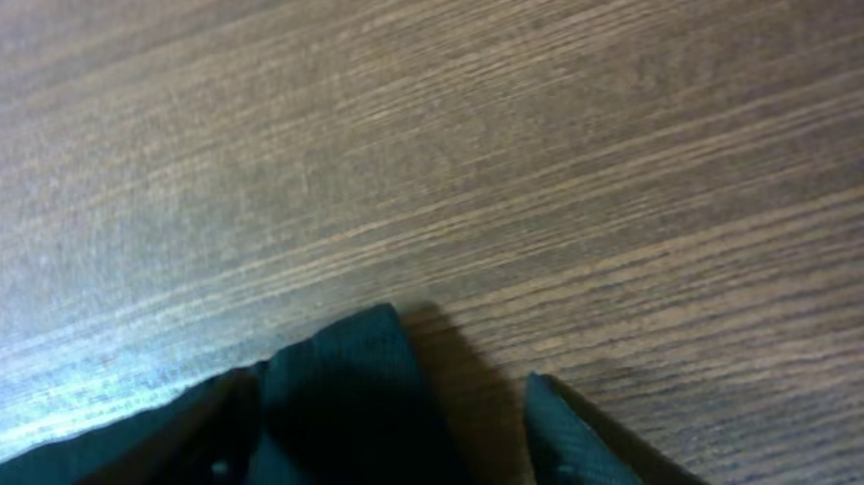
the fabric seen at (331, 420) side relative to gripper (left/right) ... left
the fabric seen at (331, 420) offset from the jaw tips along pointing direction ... 0.4 inches
